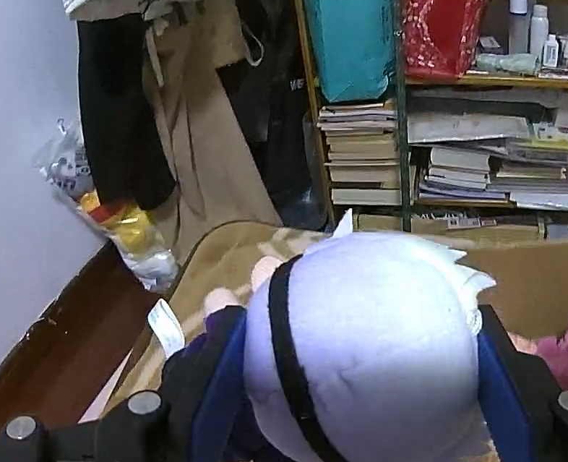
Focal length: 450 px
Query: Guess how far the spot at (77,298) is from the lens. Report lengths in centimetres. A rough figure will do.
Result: 115
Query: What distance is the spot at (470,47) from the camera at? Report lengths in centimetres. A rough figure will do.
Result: 83
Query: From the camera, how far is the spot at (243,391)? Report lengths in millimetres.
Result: 104
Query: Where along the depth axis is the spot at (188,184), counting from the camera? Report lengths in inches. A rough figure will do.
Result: 42
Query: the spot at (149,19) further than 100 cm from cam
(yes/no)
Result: no
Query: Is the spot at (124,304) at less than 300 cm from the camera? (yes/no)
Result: yes
